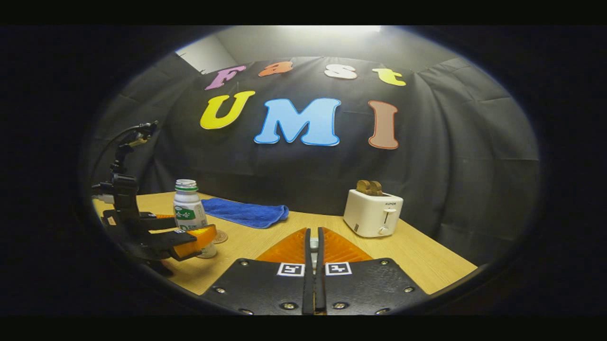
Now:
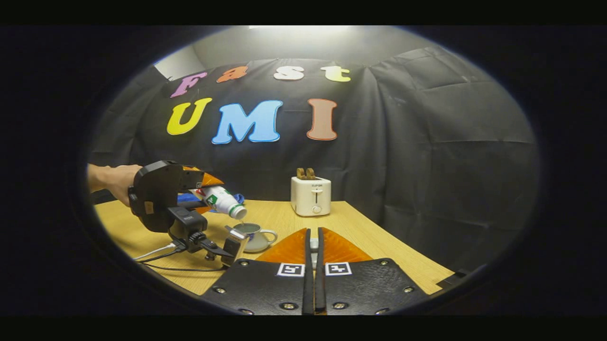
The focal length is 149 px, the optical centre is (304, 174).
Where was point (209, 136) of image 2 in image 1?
[251, 134]
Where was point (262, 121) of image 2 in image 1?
[318, 121]
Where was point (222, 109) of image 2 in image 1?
[267, 103]
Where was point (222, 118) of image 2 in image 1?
[267, 114]
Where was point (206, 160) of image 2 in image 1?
[246, 162]
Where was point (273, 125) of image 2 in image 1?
[331, 126]
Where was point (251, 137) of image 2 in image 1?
[304, 139]
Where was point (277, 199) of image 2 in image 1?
[327, 213]
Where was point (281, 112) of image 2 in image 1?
[339, 113]
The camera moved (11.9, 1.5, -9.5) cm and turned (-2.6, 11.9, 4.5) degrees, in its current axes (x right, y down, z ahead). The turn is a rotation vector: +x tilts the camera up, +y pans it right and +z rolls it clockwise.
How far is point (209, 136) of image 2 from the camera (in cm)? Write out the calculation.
Match in image 1: (251, 134)
Lens distortion: too large to triangulate
Estimated depth ~ 65.7 cm
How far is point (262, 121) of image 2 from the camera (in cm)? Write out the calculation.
Match in image 1: (318, 121)
Lens distortion: too large to triangulate
Estimated depth ~ 68.3 cm
